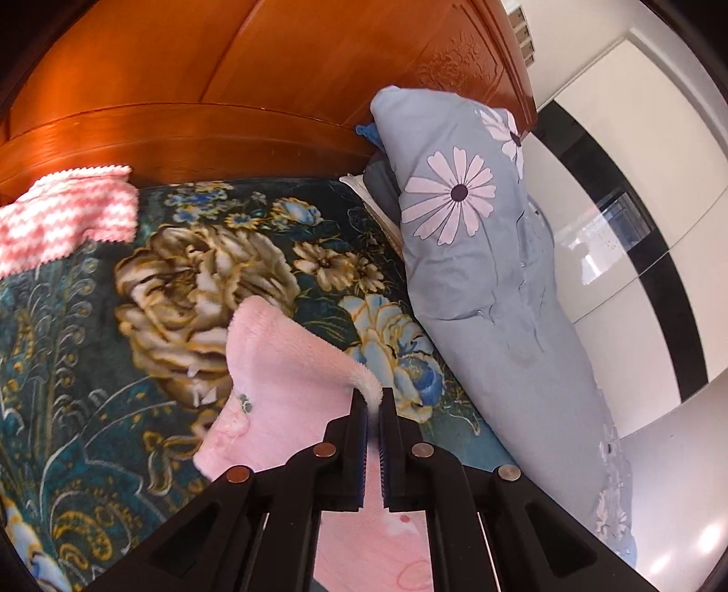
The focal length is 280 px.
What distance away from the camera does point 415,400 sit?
35.9 centimetres

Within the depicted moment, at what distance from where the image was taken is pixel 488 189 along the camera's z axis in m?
0.366

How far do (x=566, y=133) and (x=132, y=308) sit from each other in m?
1.852

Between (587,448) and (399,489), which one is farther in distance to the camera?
(587,448)

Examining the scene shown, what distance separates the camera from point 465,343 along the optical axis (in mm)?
413

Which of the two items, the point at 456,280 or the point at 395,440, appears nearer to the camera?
the point at 395,440

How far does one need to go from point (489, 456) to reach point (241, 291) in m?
0.430

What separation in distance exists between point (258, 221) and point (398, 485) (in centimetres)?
37.0

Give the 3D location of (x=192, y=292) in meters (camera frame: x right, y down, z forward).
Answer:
(-0.179, -0.029, 0.243)

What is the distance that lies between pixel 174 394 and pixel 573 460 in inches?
28.66

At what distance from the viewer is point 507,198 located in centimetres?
40.5

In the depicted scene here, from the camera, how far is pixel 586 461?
1.610 ft

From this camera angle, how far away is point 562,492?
0.380m

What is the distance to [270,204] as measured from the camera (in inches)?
14.88

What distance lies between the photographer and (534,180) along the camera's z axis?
3.977 ft

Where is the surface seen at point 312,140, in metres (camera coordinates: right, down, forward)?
(-0.095, -0.308, 0.400)

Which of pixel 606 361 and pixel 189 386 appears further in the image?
pixel 606 361

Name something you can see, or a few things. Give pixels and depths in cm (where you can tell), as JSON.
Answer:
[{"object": "grey quilt", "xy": [477, 283], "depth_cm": 40.8}, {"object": "blanket", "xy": [90, 341]}, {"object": "pink garment", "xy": [282, 378]}]
